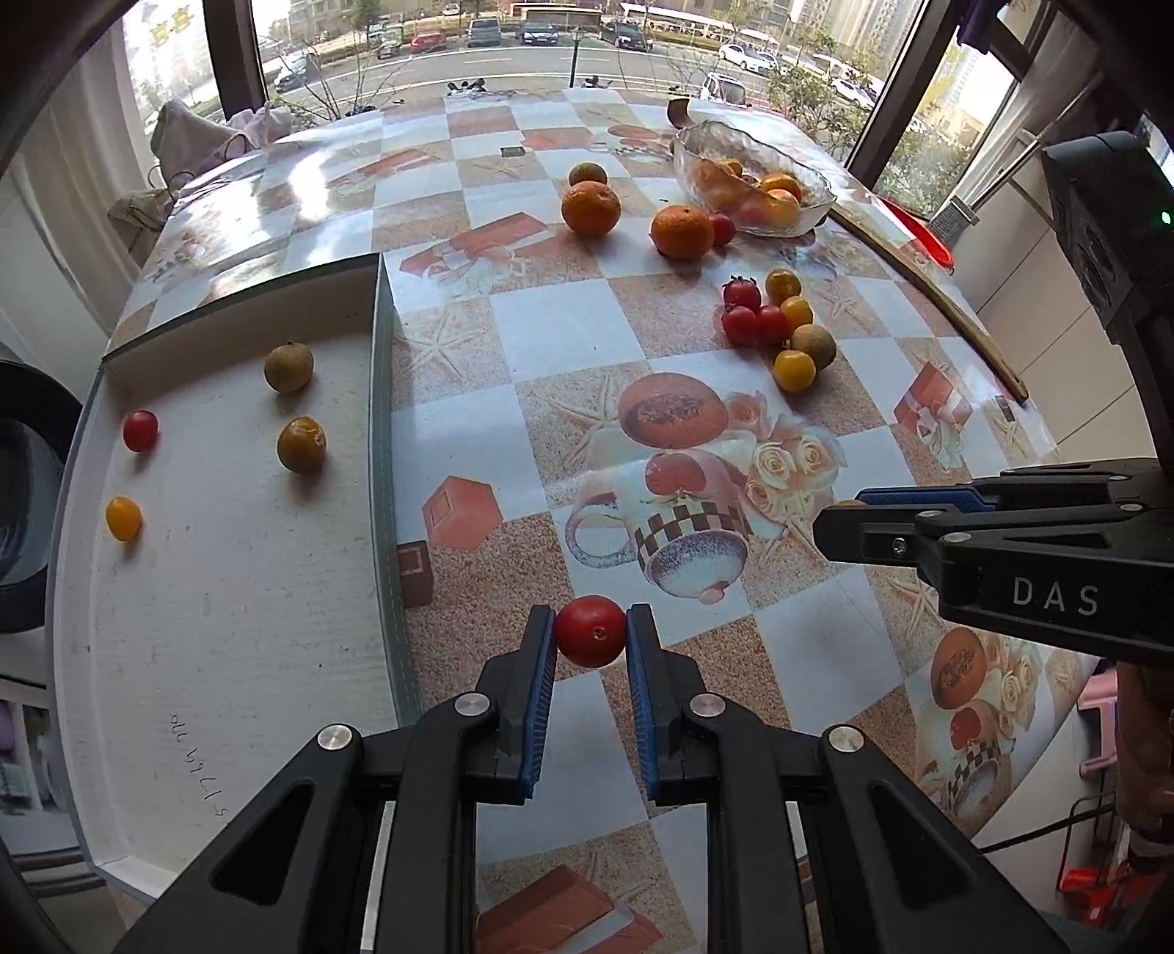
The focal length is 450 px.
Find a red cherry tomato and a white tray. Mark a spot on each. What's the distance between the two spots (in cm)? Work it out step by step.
Red cherry tomato: at (589, 632), depth ≈ 11.1 cm
White tray: at (221, 588), depth ≈ 14.1 cm
Gap in the image plane ≈ 15.5 cm
Depth gap = 14.1 − 11.1 = 3.0 cm
Total distance = √(gap in the image plane² + depth gap²) = √(15.5² + 3.0²) = 15.8 cm
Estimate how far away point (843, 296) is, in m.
0.264
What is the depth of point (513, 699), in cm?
8.1
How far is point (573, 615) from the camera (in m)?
0.113
